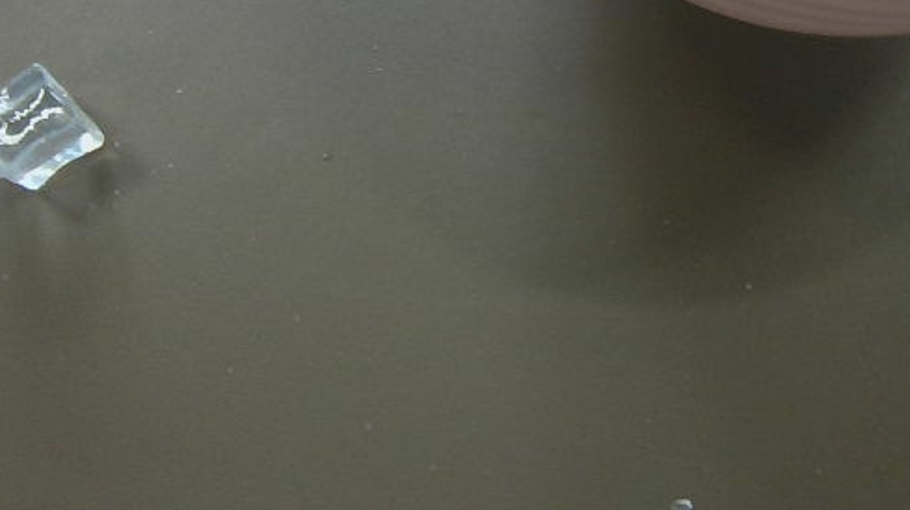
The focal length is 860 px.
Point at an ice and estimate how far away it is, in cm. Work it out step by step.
Pixel: (30, 130)
Edge pixels: (3, 88), (59, 169)
Apparent size = √((59 - 3)² + (169 - 88)²) = 98 px
Actual size ≈ 2.5 cm
Depth = focal length × actual size / apparent size = 860 × 2.5 / 98 = 21.9 cm
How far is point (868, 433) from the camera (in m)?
0.210
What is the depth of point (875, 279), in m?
0.222
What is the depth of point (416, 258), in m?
0.225
